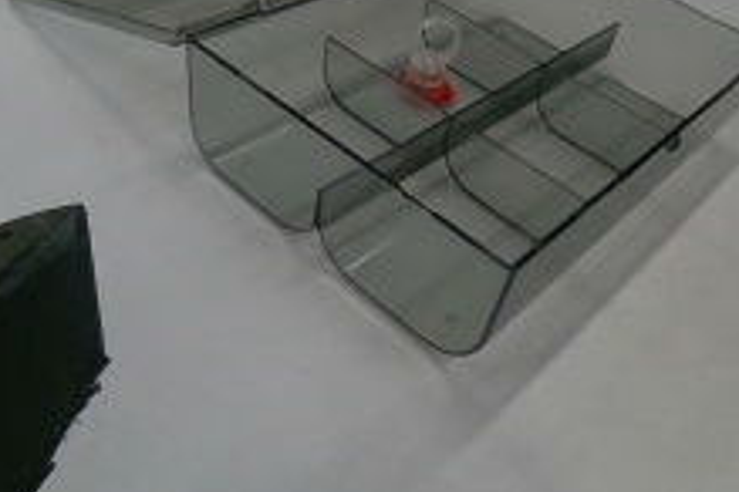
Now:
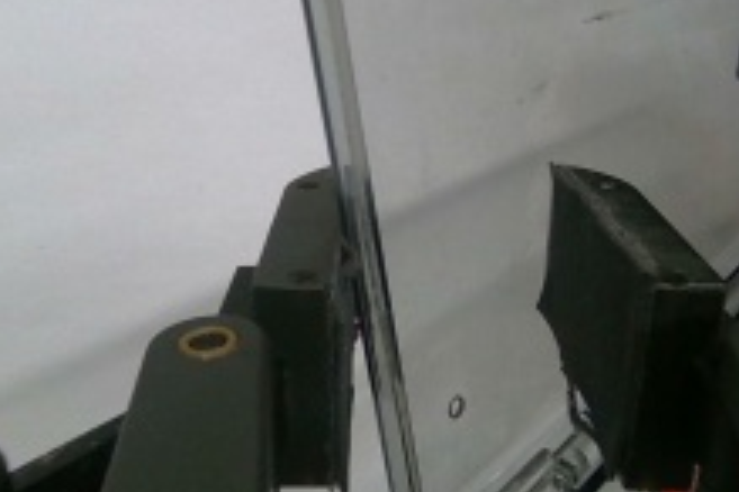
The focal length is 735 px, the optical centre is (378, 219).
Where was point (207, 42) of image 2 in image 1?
out of view
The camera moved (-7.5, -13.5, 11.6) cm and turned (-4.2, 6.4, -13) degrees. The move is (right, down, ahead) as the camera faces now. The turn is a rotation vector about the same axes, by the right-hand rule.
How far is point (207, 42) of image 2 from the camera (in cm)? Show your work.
In image 1: out of view, so can't triangulate
Depth by eye ≈ 21.1 cm
